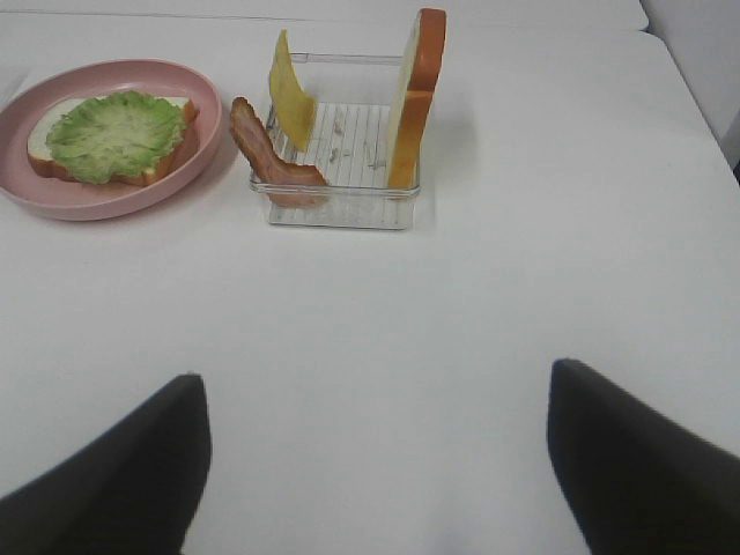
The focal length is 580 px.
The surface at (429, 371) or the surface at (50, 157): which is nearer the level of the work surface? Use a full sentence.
The one that's lower is the surface at (429, 371).

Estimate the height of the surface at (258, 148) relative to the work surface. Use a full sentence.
Measured up from the work surface, the surface at (258, 148) is at 6.0 centimeters.

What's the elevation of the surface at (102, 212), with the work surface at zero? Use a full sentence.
Relative to the work surface, the height of the surface at (102, 212) is 1.9 centimeters.

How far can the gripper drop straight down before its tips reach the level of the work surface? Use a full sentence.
The fingertips are 23.7 centimeters off the work surface.

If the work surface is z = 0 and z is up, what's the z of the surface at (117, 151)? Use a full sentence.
Relative to the work surface, the height of the surface at (117, 151) is 2.7 centimeters.

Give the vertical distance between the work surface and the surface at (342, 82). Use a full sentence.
Relative to the work surface, the height of the surface at (342, 82) is 2.1 centimeters.

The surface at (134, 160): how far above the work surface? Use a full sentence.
Measured up from the work surface, the surface at (134, 160) is at 2.6 centimeters.

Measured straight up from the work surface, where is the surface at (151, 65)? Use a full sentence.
Relative to the work surface, the height of the surface at (151, 65) is 2.8 centimeters.

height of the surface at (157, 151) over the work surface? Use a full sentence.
The surface at (157, 151) is 2.7 centimeters above the work surface.

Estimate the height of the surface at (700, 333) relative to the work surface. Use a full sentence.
Measured up from the work surface, the surface at (700, 333) is at 0.0 centimeters.

